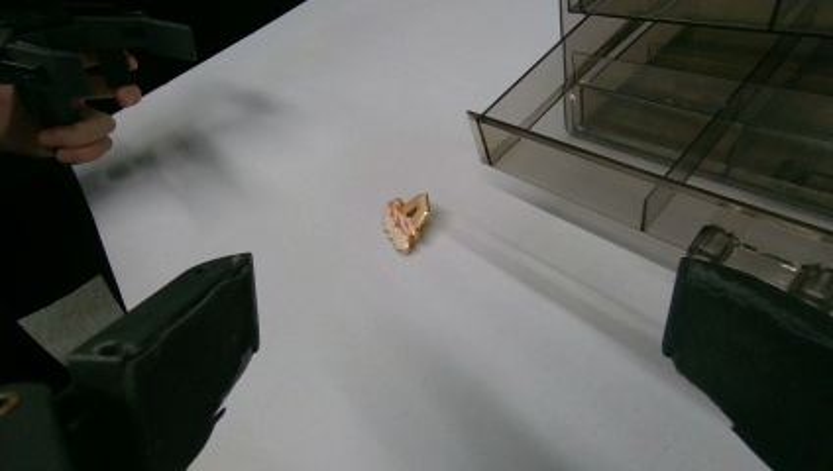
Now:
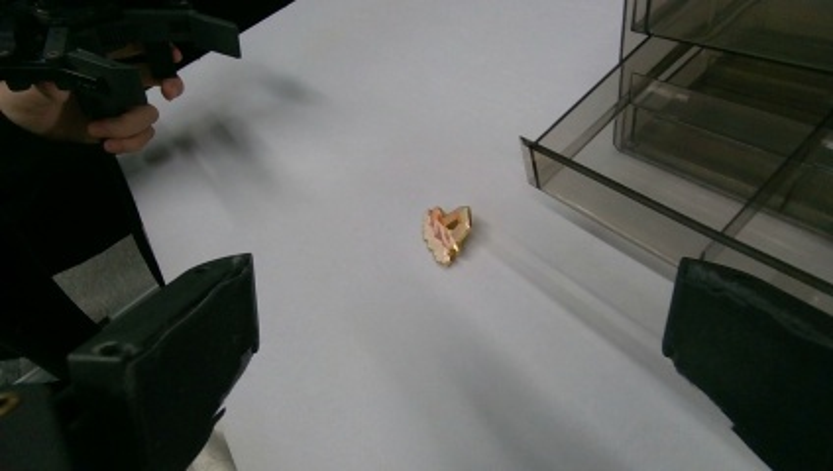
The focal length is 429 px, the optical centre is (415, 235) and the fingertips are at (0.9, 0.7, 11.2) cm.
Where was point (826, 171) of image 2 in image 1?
[758, 131]
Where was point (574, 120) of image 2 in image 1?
[521, 95]
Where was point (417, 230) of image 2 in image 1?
[378, 222]
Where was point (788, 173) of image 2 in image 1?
[720, 132]
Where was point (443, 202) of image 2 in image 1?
[403, 193]
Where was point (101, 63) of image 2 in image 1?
[41, 52]
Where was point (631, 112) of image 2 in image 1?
[578, 94]
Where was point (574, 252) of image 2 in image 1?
[533, 231]
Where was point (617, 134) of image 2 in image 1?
[568, 118]
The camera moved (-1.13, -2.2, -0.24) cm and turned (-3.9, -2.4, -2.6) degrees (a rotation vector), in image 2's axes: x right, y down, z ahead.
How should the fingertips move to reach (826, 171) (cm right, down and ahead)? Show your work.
Match in image 1: (758, 131)
Lens distortion: small
With the camera's turn undone = (758, 131) rotated by (3.9, 2.4, 2.6) degrees = (801, 112)
Parallax in y = 112 − 171 = -59 px
Pixels from centre = 112 − 235 = -123 px
Depth = (focal length × move down − pixels from centre × move ahead) ÷ parallax = (429 × (-2.2) − (-123) × (-0.24)) ÷ (-59) = (-943.8 − 29.52) ÷ (-59) = -973.32 ÷ (-59) = 16.5 cm
Right of the camera = (x − centre x) × depth ÷ focal length = (826 − 415) × 16.5 ÷ 429 = 15.8 cm
Down from the camera = (y − centre y) × depth ÷ focal length = (171 − 235) × 16.5 ÷ 429 = -2.5 cm
Offset = (right, down, depth) − fingertips = (15.8, -2.5, 16.5) − (0.9, 0.7, 11.2) = (14.9, -3.2, 5.3) cm
Between the fingers? no
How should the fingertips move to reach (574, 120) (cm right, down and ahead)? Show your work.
Match in image 1: (521, 95)
Lens distortion: small
With the camera's turn undone = (521, 95) rotated by (3.9, 2.4, 2.6) degrees = (550, 66)
Parallax in y = 66 − 120 = -54 px
Pixels from centre = 66 − 235 = -169 px
Depth = (focal length × move down − pixels from centre × move ahead) ÷ parallax = (429 × (-2.2) − (-169) × (-0.24)) ÷ (-54) = (-943.8 − 40.56) ÷ (-54) = -984.36 ÷ (-54) = 18.2 cm
Right of the camera = (x − centre x) × depth ÷ focal length = (574 − 415) × 18.2 ÷ 429 = 6.7 cm
Down from the camera = (y − centre y) × depth ÷ focal length = (120 − 235) × 18.2 ÷ 429 = -4.9 cm
Offset = (right, down, depth) − fingertips = (6.7, -4.9, 18.2) − (0.9, 0.7, 11.2) = (5.8, -5.6, 7.0) cm
Between the fingers? no
